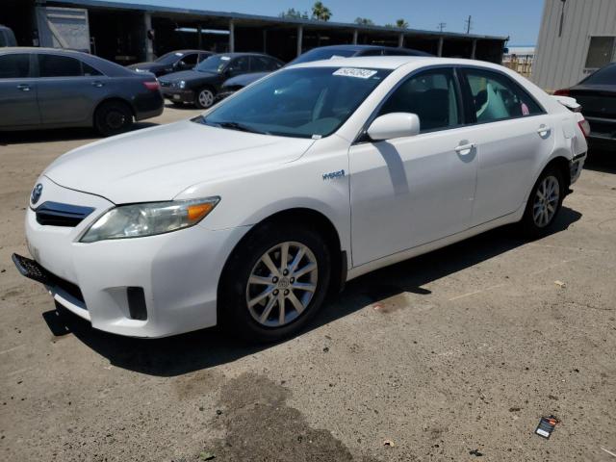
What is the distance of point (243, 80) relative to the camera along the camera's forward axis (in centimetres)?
1223

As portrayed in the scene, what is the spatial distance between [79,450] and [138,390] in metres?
0.44

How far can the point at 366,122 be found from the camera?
3273 mm

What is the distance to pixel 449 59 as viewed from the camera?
404cm

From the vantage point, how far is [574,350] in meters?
3.10

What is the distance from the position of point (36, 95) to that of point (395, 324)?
7.81 m

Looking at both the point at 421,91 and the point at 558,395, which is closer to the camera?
the point at 558,395

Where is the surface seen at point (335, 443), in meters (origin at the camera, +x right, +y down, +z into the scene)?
(0.12, 0.93, 2.35)

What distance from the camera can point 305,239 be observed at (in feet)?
9.88

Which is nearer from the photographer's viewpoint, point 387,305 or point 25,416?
point 25,416

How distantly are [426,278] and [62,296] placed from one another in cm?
252

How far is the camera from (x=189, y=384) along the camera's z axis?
8.97 feet

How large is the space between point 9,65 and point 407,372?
8.52 metres

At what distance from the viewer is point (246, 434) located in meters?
2.39

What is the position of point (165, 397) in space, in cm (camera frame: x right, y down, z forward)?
(-70, 82, 263)

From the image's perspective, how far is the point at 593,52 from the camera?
54.9 feet

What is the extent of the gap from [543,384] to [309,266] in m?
1.39

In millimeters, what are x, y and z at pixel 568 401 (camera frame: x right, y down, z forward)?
(1287, 845, 2645)

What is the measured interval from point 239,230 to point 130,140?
1.31m

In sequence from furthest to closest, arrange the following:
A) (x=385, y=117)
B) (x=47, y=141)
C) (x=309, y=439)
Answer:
(x=47, y=141)
(x=385, y=117)
(x=309, y=439)

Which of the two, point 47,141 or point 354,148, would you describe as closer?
point 354,148

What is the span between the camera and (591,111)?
7.54 m

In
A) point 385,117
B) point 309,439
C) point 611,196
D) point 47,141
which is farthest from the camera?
point 47,141
